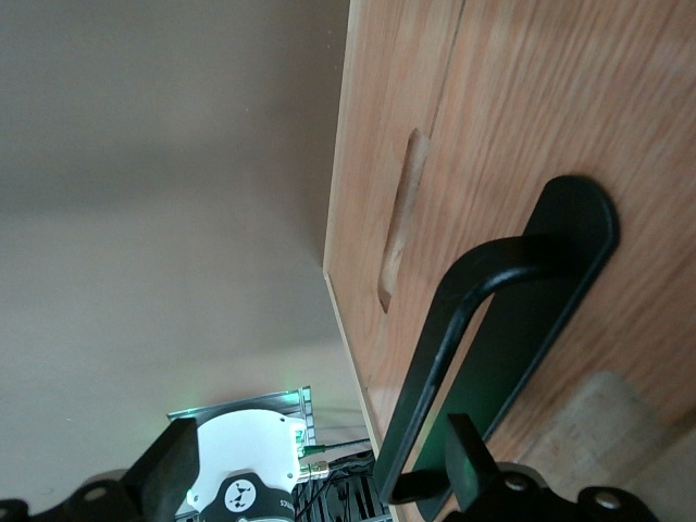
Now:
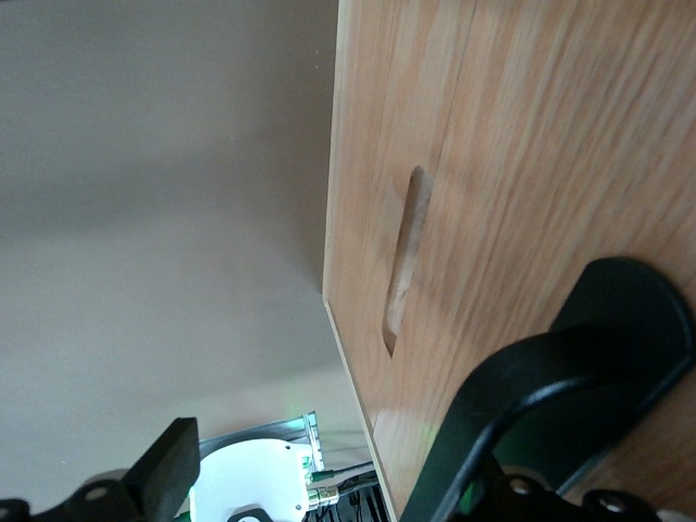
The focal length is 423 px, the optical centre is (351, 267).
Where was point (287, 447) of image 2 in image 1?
[282, 419]
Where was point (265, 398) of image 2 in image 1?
[263, 369]
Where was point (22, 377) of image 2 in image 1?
[37, 331]
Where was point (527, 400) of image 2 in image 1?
[492, 281]
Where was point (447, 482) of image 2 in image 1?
[427, 369]
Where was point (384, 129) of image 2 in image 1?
[387, 101]
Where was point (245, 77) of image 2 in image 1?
[262, 52]
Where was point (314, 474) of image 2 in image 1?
[306, 448]
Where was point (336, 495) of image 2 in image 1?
[326, 470]
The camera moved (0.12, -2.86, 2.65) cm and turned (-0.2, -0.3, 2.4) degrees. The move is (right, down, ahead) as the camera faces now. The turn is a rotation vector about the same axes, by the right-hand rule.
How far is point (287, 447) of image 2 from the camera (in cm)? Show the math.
Same point in image 1: (282, 419)
Lens distortion: small
With the camera's turn undone = (282, 419) rotated by (0.2, 0.3, -2.4) degrees = (291, 420)
Disparity in y = 420 − 447 = -27 px
Pixels from centre = 420 − 267 = 153 px
Depth = (focal length × move down − pixels from centre × move ahead) / disparity = (423 × (-2.86) − 153 × 2.65) / (-27) = (-1209.78 − 405.45) / (-27) = -1615.23 / (-27) = 59.8 cm
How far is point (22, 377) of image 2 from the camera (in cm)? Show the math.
Same point in image 1: (37, 331)
Lens distortion: small
With the camera's turn undone = (37, 331) rotated by (0.2, 0.3, -2.4) degrees = (44, 342)
Disparity in y = 342 − 377 = -35 px
Pixels from centre = 342 − 267 = 75 px
Depth = (focal length × move down − pixels from centre × move ahead) / disparity = (423 × (-2.86) − 75 × 2.65) / (-35) = (-1209.78 − 198.75) / (-35) = -1408.53 / (-35) = 40.2 cm
